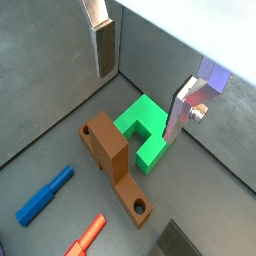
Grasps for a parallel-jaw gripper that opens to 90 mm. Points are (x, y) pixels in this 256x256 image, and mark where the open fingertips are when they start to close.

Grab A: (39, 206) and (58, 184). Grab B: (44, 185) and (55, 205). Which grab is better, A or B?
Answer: B

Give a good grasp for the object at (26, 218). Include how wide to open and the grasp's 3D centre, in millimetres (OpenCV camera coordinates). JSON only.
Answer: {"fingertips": [[35, 183], [59, 211]], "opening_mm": 66, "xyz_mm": [-139, 91, 277]}

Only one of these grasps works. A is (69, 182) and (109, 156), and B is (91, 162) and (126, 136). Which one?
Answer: B

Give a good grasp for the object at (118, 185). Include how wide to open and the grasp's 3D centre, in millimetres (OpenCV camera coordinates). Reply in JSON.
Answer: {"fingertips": [[93, 165], [124, 134]], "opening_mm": 64, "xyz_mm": [-24, 24, 247]}

